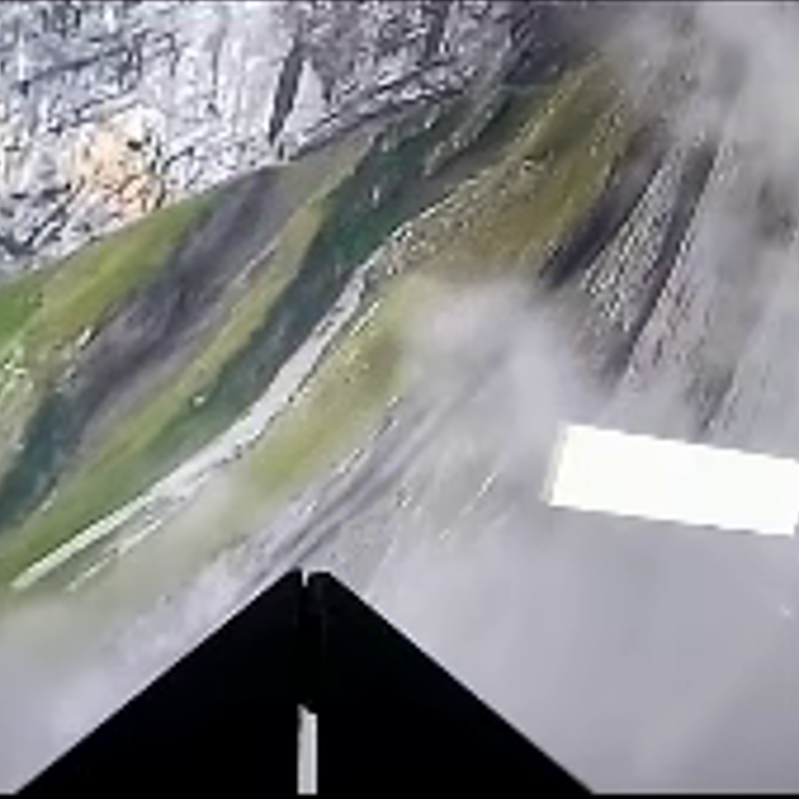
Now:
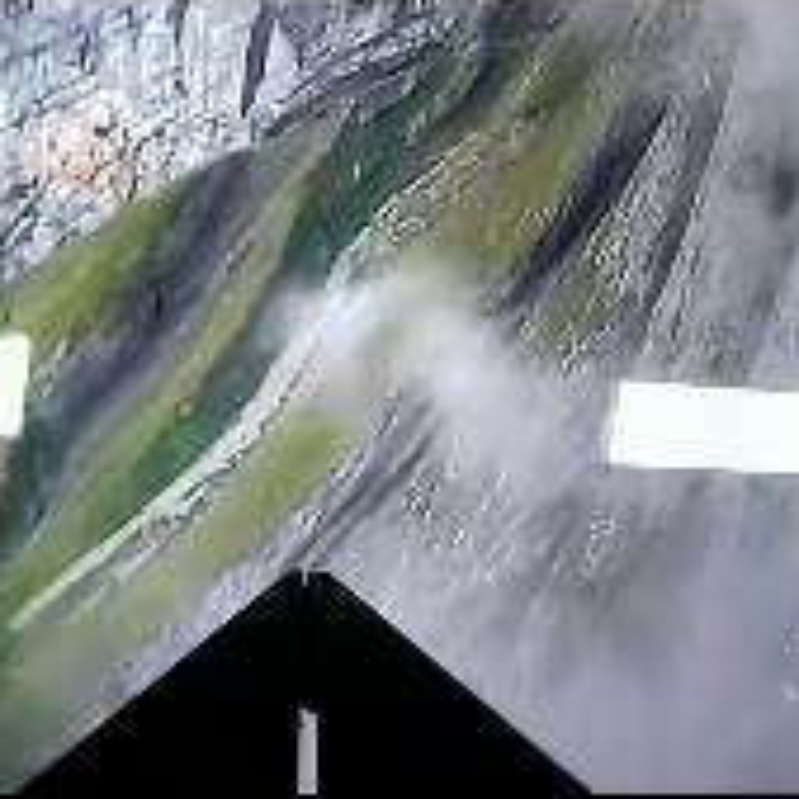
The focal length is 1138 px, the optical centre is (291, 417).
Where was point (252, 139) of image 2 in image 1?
[279, 162]
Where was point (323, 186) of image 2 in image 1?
[344, 207]
